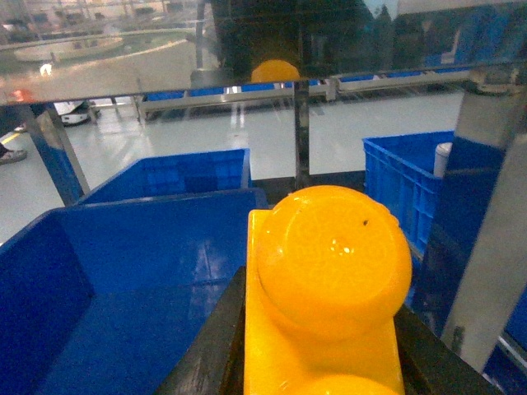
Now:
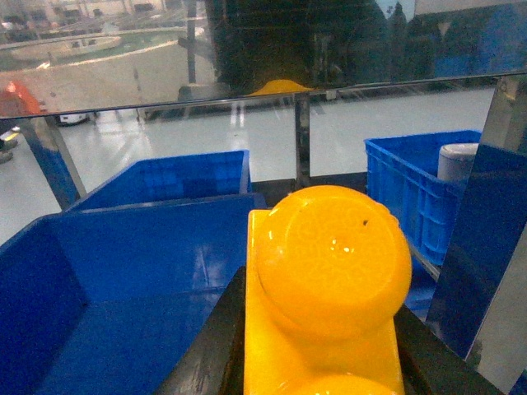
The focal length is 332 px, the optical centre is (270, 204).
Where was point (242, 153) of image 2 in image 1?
[243, 151]
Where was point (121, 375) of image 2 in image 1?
[126, 362]
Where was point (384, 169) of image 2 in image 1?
[382, 167]
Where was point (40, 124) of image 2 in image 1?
[46, 122]
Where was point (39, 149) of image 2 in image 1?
[45, 146]
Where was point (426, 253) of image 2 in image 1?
[421, 247]
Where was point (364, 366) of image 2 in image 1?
on the gripper
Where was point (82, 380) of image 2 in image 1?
[89, 366]
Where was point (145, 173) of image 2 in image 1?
[147, 170]
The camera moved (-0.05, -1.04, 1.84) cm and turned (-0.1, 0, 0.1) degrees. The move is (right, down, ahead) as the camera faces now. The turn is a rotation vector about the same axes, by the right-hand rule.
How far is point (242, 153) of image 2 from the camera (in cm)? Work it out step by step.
Match in image 1: (243, 151)
Lens distortion: small
Without the rotation = (243, 151) rotated by (0.1, 0, -0.1) degrees = (243, 150)
Shift in y = 150 - 153 = -3 px, too small to triangulate
Estimated depth: about 96.1 cm
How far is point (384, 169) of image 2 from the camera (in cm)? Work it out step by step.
Match in image 1: (382, 167)
Lens distortion: small
Without the rotation = (382, 167) rotated by (0.1, 0, -0.1) degrees = (382, 166)
Shift in y = 166 - 169 = -3 px, too small to triangulate
Estimated depth: about 82.4 cm
